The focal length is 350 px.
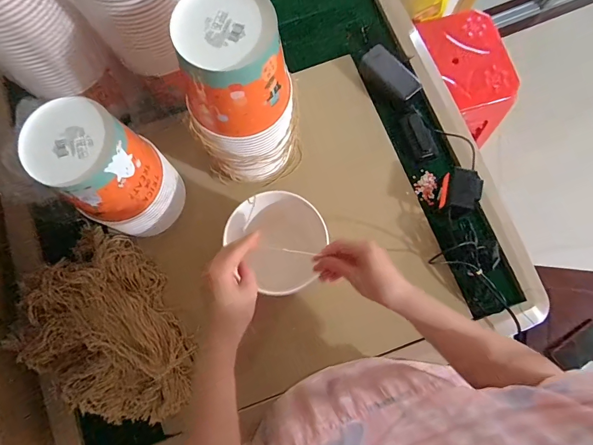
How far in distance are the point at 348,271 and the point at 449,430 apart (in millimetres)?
198

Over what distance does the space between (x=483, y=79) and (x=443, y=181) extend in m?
0.491

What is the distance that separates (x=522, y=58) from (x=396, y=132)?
1.117 m

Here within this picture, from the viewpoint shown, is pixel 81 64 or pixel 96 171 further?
pixel 81 64

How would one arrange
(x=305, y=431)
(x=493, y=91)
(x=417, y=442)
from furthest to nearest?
1. (x=493, y=91)
2. (x=305, y=431)
3. (x=417, y=442)

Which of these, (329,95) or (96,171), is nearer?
(96,171)

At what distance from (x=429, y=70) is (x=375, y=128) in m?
0.197

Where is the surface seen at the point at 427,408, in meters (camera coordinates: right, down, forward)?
(0.130, 0.185, 0.341)

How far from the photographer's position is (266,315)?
2.115 ft

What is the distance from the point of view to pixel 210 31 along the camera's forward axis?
17.35 inches

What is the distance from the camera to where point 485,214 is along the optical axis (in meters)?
0.694

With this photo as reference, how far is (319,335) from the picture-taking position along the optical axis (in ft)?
2.125

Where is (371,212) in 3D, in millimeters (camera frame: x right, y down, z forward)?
(152, -18, 715)

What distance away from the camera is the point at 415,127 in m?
0.725

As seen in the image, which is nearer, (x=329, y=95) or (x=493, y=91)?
(x=329, y=95)

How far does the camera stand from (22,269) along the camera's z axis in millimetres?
662

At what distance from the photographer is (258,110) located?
0.502m

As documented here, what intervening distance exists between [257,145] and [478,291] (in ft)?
1.545

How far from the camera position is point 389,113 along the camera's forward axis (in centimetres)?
74.1

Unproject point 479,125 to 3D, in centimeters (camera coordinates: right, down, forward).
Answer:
(54.5, -28.7, 107.5)

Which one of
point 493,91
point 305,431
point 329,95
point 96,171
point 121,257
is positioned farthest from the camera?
point 493,91

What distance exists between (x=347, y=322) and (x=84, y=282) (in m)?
0.476

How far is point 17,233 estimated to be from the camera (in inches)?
26.39
